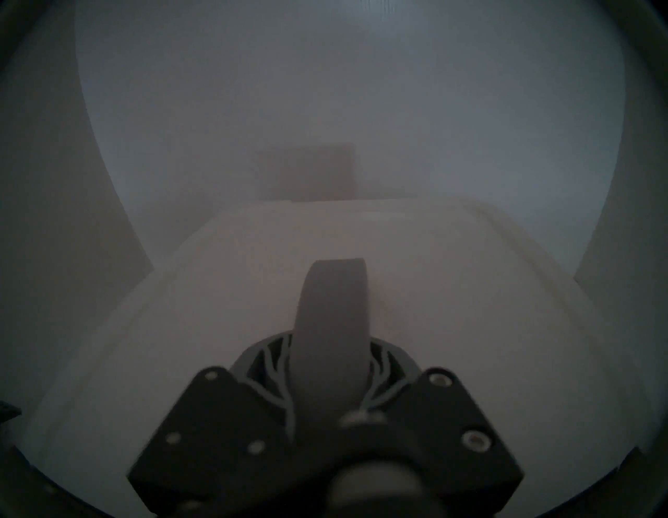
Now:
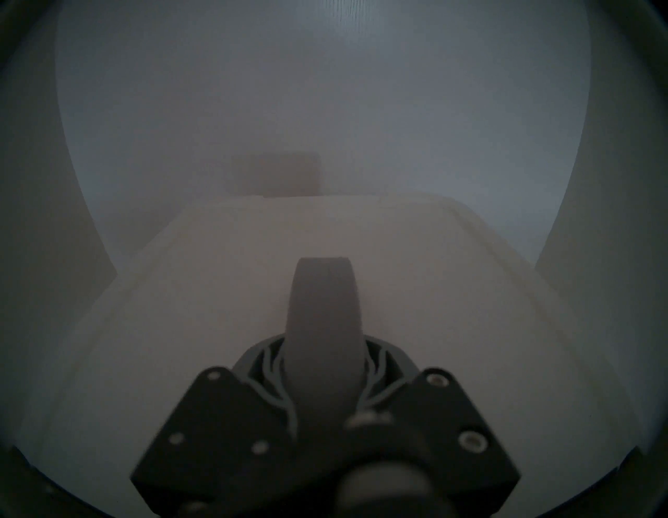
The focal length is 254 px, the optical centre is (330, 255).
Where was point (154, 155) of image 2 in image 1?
[186, 153]
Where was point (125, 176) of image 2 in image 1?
[159, 175]
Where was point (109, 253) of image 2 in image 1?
[146, 251]
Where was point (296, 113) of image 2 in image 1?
[328, 104]
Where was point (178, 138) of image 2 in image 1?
[209, 135]
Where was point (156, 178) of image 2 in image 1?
[190, 176]
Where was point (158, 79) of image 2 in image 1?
[186, 76]
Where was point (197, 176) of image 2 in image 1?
[230, 173]
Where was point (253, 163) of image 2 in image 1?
[285, 158]
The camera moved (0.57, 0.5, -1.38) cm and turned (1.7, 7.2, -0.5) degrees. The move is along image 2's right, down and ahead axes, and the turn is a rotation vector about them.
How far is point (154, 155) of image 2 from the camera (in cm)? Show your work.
In image 1: (186, 153)
Lens distortion: too large to triangulate
Estimated depth ≈ 39.5 cm
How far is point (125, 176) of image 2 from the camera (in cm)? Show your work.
In image 1: (159, 175)
Lens distortion: too large to triangulate
Estimated depth ≈ 41.2 cm
